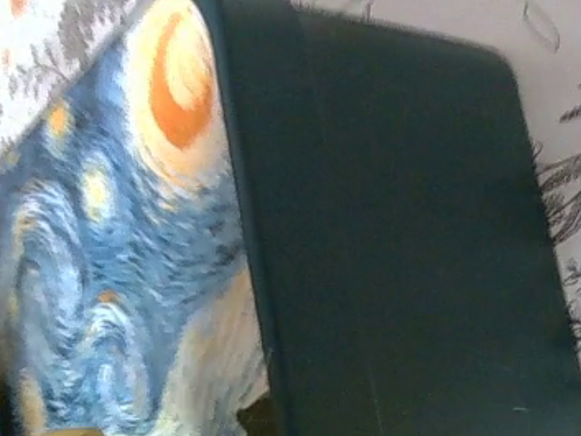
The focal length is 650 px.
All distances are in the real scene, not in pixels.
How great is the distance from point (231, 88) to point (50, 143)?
2.88 inches

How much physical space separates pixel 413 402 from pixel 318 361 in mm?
19

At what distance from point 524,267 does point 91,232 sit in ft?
0.278

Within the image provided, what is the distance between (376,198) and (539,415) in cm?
5.3

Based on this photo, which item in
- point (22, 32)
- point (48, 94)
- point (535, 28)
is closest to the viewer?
point (535, 28)

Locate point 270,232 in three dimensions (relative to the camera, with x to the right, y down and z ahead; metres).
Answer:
(-0.002, 0.002, 0.087)

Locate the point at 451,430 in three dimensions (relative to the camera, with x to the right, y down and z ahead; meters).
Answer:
(0.025, 0.033, 0.099)

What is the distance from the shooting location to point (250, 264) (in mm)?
86

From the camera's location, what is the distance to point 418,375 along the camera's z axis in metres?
0.097

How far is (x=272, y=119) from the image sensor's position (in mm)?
91

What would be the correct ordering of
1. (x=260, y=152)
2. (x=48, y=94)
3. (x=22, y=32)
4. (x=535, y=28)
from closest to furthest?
(x=260, y=152), (x=535, y=28), (x=48, y=94), (x=22, y=32)

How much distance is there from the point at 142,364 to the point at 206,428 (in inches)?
0.88

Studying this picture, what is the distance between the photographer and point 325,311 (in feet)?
0.292

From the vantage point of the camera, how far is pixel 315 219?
0.300ft

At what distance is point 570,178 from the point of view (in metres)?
0.126

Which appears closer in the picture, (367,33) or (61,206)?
(367,33)

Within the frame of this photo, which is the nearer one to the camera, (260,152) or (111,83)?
(260,152)

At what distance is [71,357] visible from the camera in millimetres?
144

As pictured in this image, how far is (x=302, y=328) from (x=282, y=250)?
0.011 m

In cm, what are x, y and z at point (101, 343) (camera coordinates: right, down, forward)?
(-3.6, 2.4, 13.0)

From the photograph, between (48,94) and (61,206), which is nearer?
(61,206)

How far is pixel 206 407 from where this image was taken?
9.8cm

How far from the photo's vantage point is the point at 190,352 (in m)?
0.101
